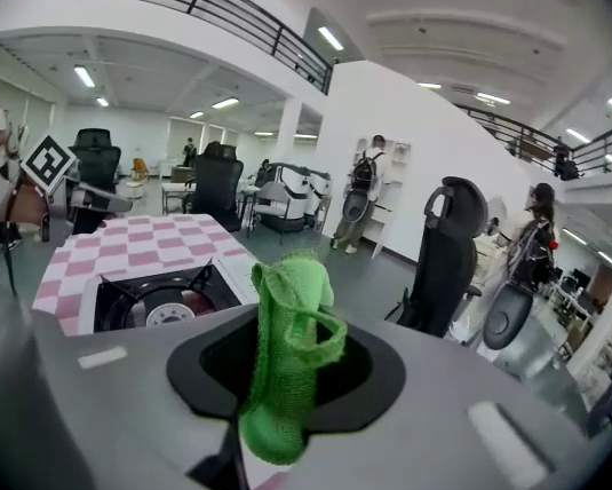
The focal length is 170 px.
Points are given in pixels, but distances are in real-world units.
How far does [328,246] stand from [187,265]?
2358 millimetres

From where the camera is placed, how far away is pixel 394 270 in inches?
97.18

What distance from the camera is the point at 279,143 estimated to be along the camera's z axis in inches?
110.88

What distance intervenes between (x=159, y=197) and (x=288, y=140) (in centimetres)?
326.9

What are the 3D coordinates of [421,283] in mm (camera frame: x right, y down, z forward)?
(534, 188, 726)

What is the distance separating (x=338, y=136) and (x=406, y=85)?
160.5 cm

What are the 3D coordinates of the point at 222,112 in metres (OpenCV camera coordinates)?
(-2.441, -3.853, 3.798)

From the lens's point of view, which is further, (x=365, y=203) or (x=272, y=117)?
(x=272, y=117)

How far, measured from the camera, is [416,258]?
2733 mm

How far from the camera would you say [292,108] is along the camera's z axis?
252.7 centimetres

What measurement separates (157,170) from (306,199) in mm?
5535

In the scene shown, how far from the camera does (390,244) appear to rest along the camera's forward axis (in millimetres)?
2897

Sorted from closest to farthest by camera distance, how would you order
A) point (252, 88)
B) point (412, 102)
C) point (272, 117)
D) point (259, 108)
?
1. point (412, 102)
2. point (252, 88)
3. point (259, 108)
4. point (272, 117)

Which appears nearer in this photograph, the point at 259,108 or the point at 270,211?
the point at 270,211

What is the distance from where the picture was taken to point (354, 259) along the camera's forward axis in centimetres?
248.8

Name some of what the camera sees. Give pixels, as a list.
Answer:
- green cloth (284, 358)

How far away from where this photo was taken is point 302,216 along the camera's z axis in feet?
9.54

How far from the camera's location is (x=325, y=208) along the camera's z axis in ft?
9.74
